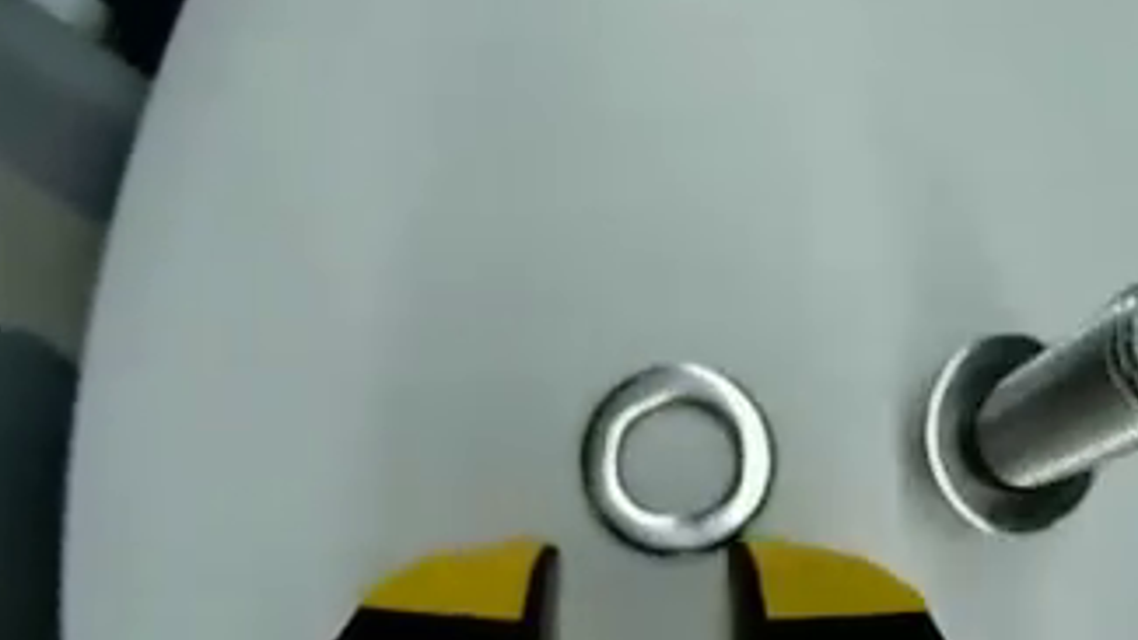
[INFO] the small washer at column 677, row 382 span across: 0.035 meters
